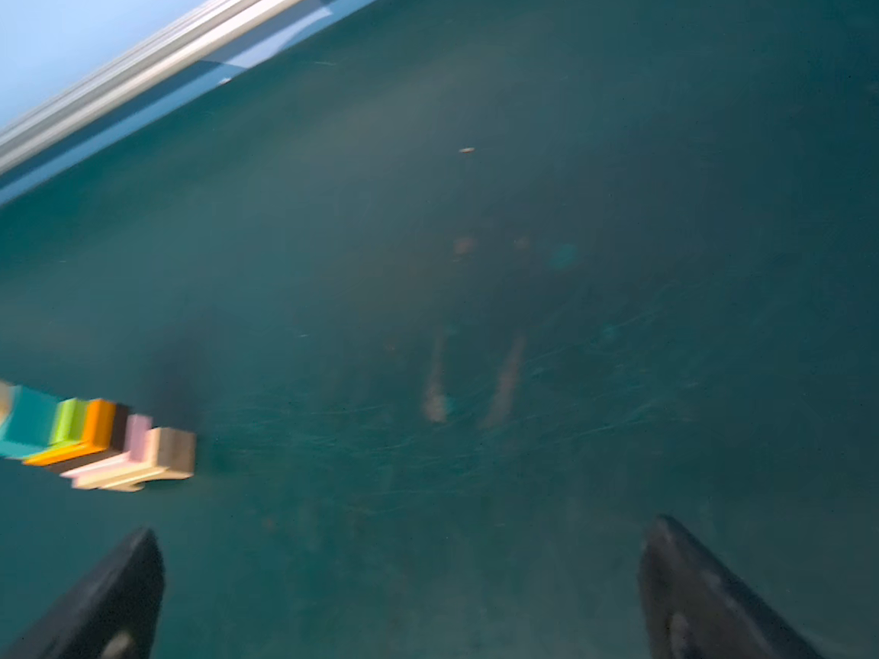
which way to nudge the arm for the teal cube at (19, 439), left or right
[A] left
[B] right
[A]

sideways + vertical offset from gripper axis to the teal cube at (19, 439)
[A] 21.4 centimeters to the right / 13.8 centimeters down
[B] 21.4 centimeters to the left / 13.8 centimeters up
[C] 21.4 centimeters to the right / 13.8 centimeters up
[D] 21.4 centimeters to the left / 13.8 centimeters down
[D]

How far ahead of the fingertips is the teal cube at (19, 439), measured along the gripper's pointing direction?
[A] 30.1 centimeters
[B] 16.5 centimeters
[B]

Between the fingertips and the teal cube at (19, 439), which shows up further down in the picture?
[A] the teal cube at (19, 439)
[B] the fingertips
[B]

